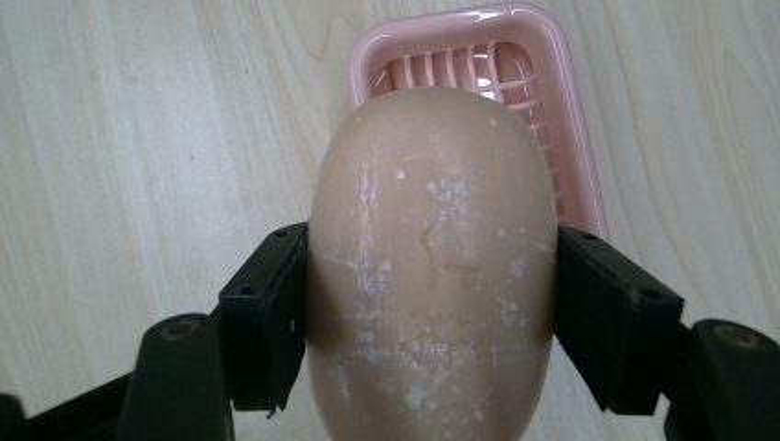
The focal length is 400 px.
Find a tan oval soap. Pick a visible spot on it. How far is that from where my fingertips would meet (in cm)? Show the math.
Where the fingertips would meet: pixel (420, 243), depth: about 11.2 cm
Tan oval soap: pixel (431, 269), depth: about 7.2 cm
Ahead = object depth - fingertip depth = 7.2 - 11.2 = -4.0 cm
Right of the fingertips: about -0.1 cm
Down from the fingertips: about 0.2 cm
Total distance = sqrt(ahead^2 + right^2 + down^2) = sqrt((-4.0)^2 + (-0.1)^2 + 0.2^2) = 4.0 cm
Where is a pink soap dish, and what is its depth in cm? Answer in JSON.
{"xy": [488, 50], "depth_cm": 15.6}
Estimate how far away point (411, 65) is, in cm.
15.6
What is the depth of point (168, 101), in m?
0.178
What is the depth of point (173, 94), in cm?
17.9
